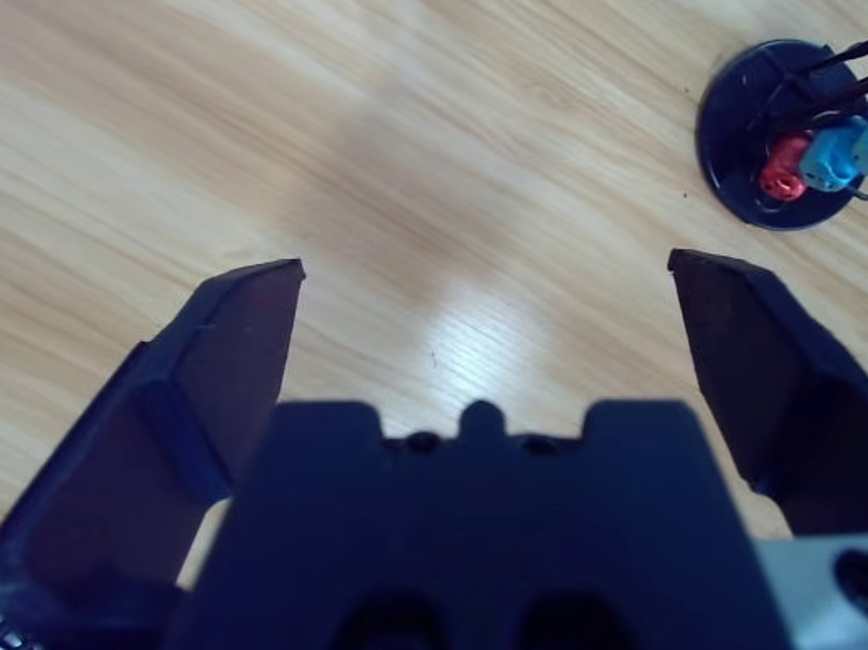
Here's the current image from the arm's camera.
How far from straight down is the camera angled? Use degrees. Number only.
8
